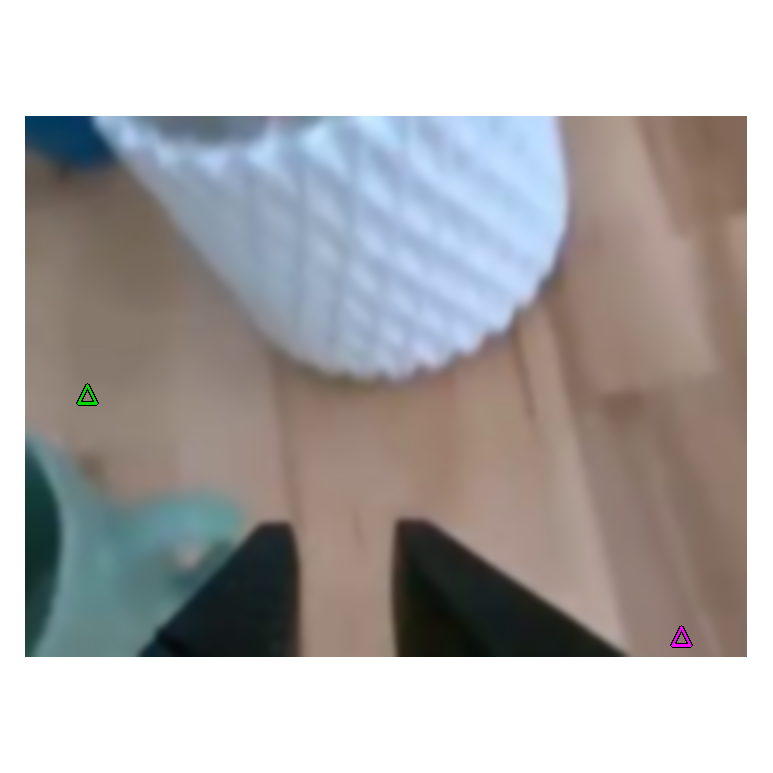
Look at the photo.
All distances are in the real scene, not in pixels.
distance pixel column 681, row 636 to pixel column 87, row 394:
22.2cm
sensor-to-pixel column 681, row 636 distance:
25.5cm
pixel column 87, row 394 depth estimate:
33.8cm
